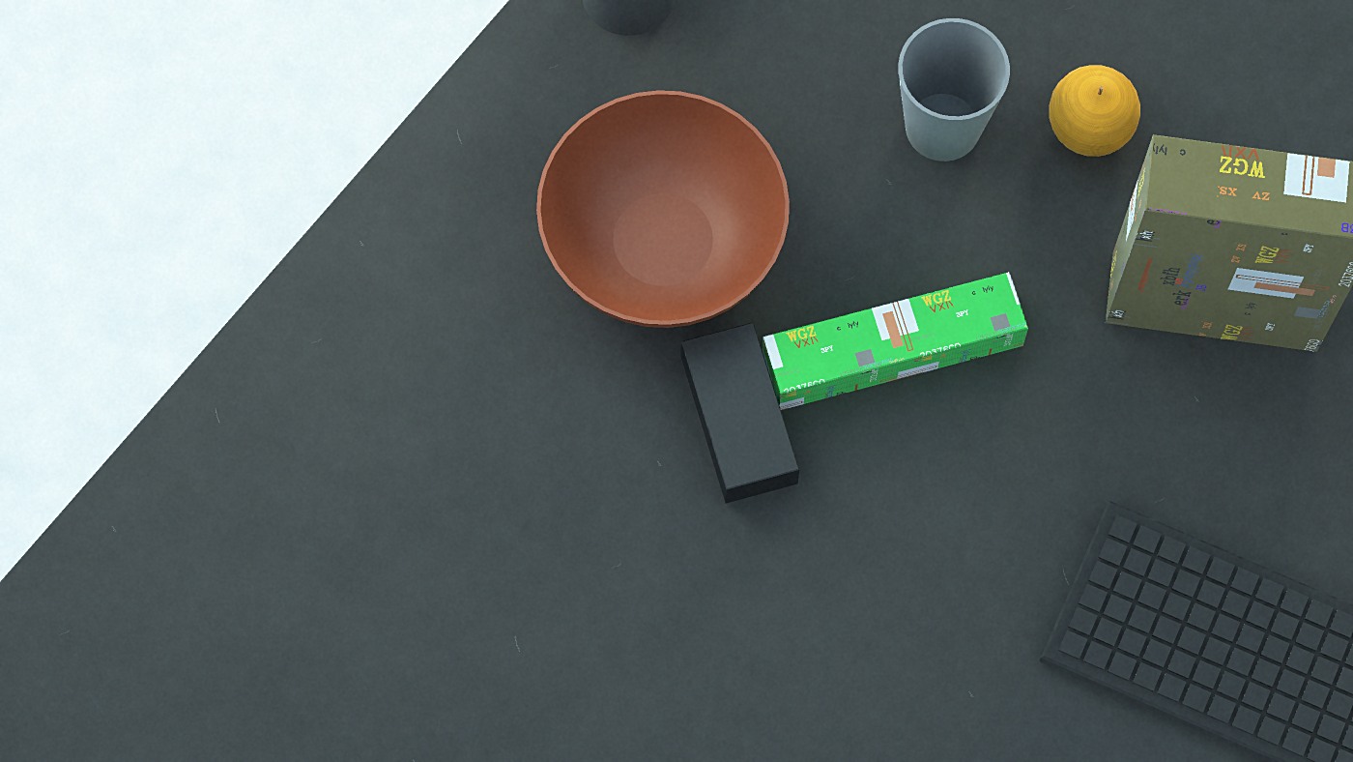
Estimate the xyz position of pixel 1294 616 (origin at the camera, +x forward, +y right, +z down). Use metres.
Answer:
(2.417, 0.444, 0.169)

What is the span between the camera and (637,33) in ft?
8.467

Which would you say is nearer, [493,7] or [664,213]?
[664,213]

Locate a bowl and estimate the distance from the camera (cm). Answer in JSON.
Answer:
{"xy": [663, 208], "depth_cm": 253.1}

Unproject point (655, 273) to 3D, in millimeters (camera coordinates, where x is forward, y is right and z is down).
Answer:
(2514, -16, -81)

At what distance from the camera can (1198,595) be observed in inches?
95.22

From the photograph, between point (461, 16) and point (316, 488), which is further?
point (461, 16)

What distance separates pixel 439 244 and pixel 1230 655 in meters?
0.659

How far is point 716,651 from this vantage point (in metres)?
2.421

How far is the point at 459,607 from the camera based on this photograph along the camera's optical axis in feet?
7.977

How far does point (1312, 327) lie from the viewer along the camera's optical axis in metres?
2.453

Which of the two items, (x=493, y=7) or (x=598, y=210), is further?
(x=493, y=7)

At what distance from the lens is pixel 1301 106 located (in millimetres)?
2565

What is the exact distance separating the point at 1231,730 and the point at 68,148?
1.659m

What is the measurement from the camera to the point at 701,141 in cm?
252.1

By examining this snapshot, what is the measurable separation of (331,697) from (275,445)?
0.196 m

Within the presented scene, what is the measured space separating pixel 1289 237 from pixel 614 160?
52.1 cm

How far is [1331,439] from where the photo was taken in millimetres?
2476
